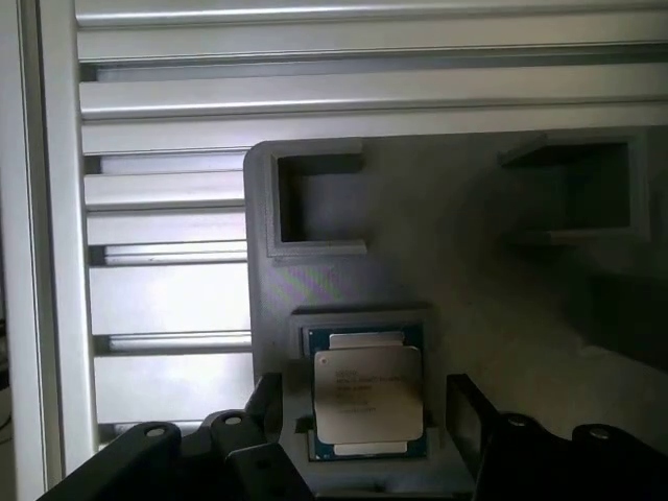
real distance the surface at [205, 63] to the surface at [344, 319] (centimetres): 12
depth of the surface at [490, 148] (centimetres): 17
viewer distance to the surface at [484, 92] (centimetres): 17
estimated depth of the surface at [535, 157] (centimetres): 15
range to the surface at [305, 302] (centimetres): 17
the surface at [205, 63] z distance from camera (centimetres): 18
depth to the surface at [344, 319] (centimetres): 16
